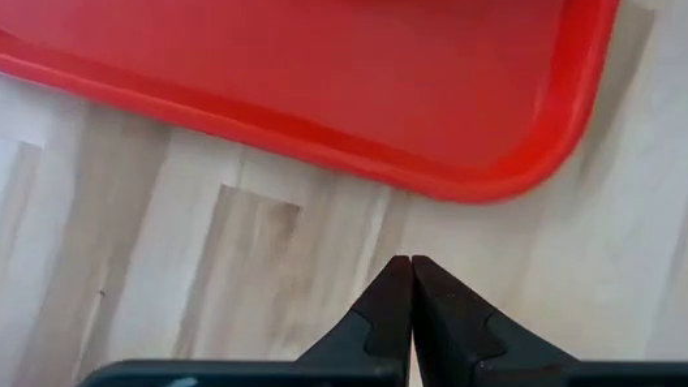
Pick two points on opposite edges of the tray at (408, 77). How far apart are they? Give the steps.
True size: about 26.1 cm
Edges: (38, 83), (597, 83)
Apparent size = 597 - 38 = 559 px
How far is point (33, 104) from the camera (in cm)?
20.3
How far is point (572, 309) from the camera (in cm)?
23.4
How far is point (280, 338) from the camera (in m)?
0.218
